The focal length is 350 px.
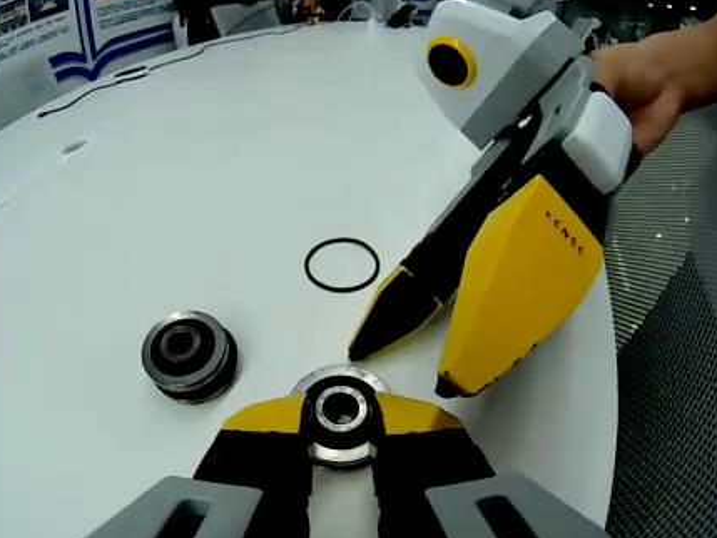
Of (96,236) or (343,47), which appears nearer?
(96,236)

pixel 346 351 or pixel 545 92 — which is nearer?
pixel 545 92

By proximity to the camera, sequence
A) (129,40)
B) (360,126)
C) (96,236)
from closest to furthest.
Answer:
(96,236) → (360,126) → (129,40)

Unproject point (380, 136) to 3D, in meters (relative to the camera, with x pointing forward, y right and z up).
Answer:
(0.343, 0.023, 0.134)

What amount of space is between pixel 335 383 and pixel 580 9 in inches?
277.25

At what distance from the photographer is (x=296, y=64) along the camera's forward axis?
2.017ft

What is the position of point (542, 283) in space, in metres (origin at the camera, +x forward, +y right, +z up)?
(0.067, 0.038, -0.004)

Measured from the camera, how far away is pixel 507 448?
12.9 centimetres

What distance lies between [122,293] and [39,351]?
0.228 ft

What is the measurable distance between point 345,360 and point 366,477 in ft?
0.187

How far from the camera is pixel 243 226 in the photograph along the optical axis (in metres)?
0.231

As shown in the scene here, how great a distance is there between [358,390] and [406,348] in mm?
45

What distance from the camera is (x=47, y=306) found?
0.165 m

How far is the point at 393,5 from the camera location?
6.339ft

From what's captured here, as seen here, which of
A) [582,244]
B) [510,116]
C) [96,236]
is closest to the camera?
[582,244]

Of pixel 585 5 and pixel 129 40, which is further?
pixel 585 5

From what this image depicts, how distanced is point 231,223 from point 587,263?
0.219 meters

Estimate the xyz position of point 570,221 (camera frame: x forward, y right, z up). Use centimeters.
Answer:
(6.8, 4.7, 0.9)

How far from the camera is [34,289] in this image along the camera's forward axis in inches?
6.82

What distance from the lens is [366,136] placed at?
34.2cm

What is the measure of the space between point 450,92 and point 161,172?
0.873ft

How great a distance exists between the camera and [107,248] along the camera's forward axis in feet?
0.686

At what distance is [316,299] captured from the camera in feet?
0.616
